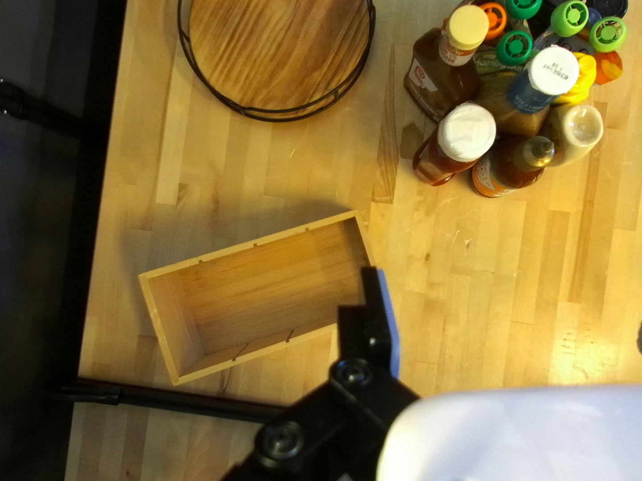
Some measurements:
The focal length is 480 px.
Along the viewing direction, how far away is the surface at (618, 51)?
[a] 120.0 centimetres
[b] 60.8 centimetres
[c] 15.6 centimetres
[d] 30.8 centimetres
[b]
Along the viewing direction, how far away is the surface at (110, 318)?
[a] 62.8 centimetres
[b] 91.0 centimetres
[a]
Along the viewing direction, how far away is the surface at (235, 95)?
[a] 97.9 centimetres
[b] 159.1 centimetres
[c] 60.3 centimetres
[c]
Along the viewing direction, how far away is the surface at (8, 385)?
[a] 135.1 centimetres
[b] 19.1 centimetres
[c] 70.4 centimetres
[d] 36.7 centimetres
[c]
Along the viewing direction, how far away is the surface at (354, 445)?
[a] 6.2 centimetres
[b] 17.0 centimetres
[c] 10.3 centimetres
[c]
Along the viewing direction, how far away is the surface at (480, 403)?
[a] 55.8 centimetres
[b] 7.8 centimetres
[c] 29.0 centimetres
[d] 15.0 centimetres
[b]
